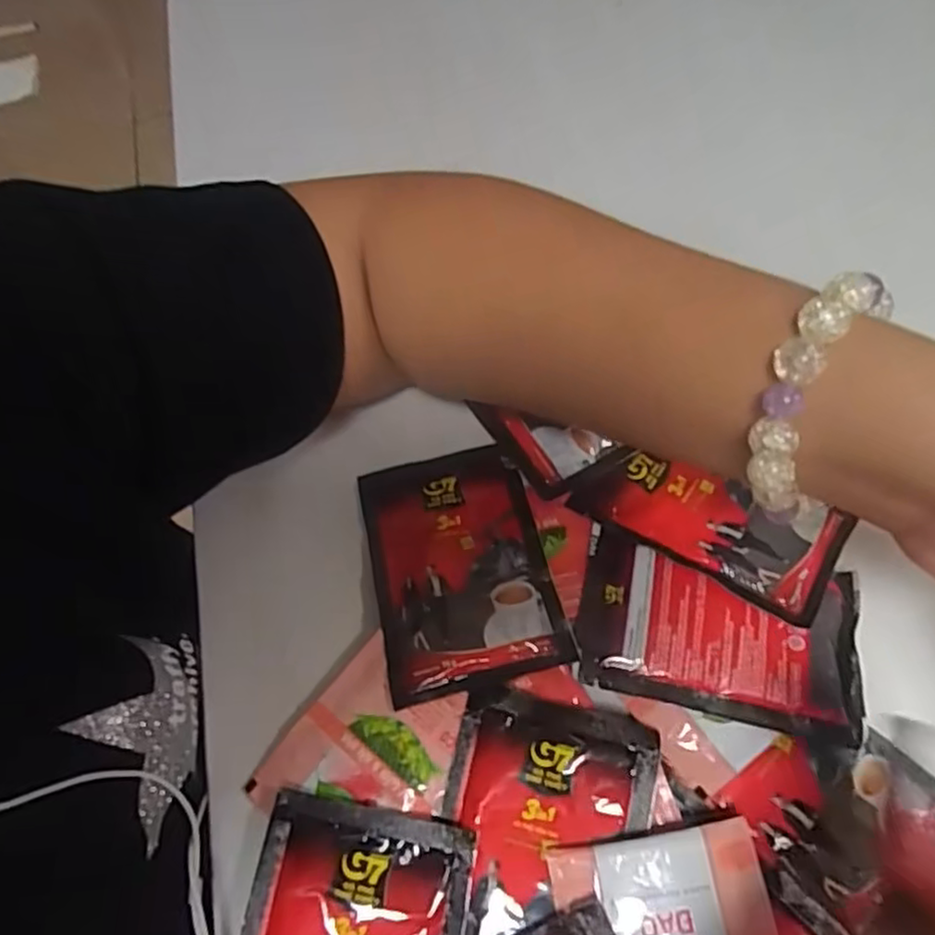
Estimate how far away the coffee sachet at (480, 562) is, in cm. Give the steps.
Opposite edges: (426, 460), (487, 685)
Actual size ≈ 9.0 cm
Apparent size = √((487 - 426)² + (685 - 460)²) = 233 px
Focal length ≈ 670 px
Depth = focal length × actual size / apparent size = 670 × 9.0 / 233 = 25.9 cm
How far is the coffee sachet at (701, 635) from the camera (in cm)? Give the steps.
Opposite edges: (577, 610), (860, 665)
Actual size ≈ 10.6 cm
Apparent size = √((860 - 577)² + (665 - 610)²) = 288 px
Depth = focal length × actual size / apparent size = 670 × 10.6 / 288 = 24.7 cm
